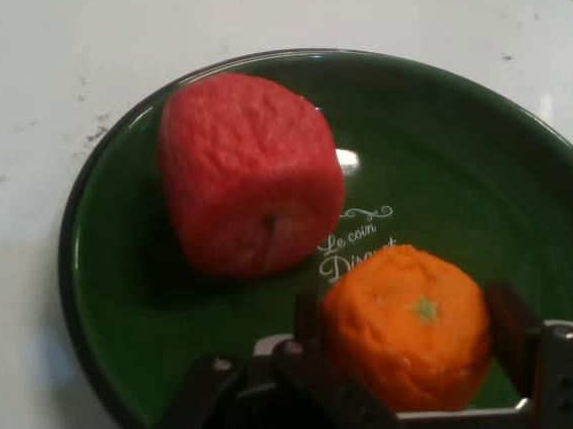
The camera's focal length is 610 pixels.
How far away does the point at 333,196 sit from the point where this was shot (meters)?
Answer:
0.226
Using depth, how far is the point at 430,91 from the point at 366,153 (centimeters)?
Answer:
4.4
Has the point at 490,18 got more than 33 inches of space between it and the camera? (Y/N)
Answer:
N
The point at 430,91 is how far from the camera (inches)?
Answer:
11.9
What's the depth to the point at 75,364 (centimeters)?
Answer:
22.1
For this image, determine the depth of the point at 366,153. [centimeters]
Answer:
30.2
